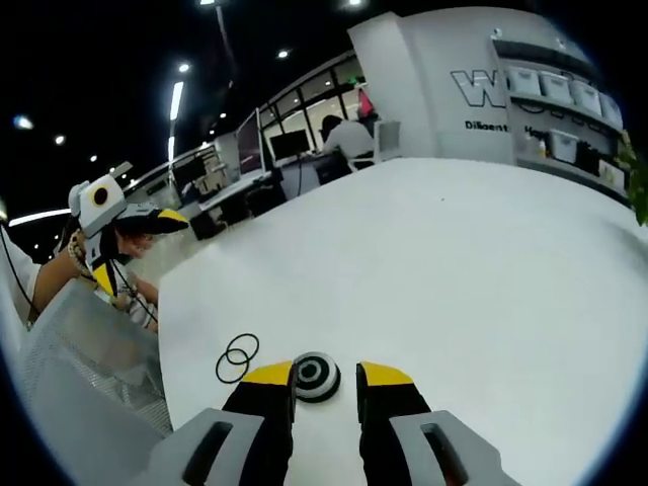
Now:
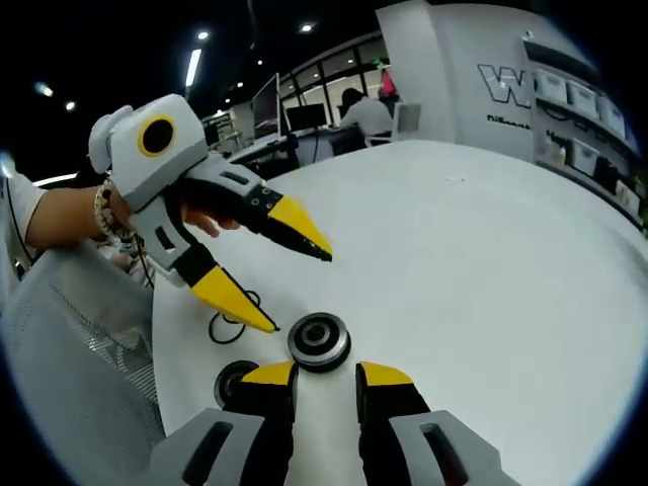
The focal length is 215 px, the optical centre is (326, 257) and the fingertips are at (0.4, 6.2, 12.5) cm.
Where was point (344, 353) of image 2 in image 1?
[335, 385]
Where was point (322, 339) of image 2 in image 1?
[314, 376]
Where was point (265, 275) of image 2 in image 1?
[262, 315]
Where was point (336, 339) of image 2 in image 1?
[327, 375]
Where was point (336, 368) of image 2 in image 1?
[328, 398]
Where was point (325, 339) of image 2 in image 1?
[317, 376]
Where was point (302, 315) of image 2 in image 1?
[298, 354]
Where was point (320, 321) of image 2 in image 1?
[312, 360]
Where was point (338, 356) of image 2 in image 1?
[330, 388]
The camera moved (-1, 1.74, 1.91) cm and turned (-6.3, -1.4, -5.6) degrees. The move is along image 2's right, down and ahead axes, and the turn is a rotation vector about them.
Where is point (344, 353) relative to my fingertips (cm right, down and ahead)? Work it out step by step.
Match in image 1: (335, 385)
Lens distortion: too large to triangulate
Depth by eye ≈ 13.2 cm
Right of the camera ≈ 1.2 cm
Down from the camera ≈ 6.4 cm
From the fingertips = (right, down, depth) - fingertips = (1.2, 6.4, 13.2) - (0.4, 6.2, 12.5) = (0.8, 0.2, 0.7) cm
Between the fingers? maybe
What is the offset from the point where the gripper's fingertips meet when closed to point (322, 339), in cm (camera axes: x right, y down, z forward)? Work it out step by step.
Match in image 1: (314, 376)
Lens distortion: too large to triangulate
Depth by eye ≈ 13.3 cm
Right of the camera ≈ -0.3 cm
Down from the camera ≈ 5.4 cm
From the fingertips = (right, down, depth) - fingertips = (-0.3, 5.4, 13.3) - (0.4, 6.2, 12.5) = (-0.7, -0.8, 0.8) cm
Between the fingers? maybe
